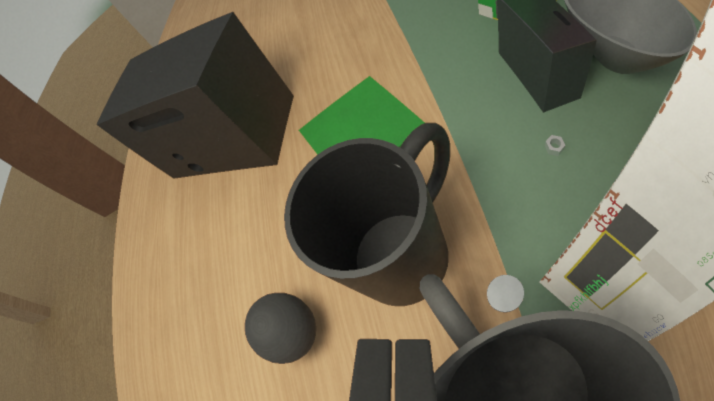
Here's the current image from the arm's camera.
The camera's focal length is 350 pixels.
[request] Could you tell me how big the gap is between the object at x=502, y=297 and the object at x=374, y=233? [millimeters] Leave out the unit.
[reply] 29
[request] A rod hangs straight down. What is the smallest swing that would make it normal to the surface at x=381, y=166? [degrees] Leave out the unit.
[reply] 90
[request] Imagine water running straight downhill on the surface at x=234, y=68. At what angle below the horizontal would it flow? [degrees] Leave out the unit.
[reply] 90
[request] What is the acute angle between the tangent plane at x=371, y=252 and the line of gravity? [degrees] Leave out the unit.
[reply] 90
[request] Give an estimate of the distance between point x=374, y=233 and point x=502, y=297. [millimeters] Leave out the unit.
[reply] 96
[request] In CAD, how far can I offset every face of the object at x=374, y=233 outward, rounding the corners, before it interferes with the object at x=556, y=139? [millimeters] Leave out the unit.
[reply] 79
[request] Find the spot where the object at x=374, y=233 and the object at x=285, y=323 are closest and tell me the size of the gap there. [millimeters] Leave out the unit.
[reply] 33
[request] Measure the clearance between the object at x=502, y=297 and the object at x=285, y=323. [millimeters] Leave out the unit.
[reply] 110
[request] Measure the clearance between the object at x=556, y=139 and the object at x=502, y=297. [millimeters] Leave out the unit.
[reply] 94
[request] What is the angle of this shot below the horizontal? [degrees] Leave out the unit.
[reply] 59
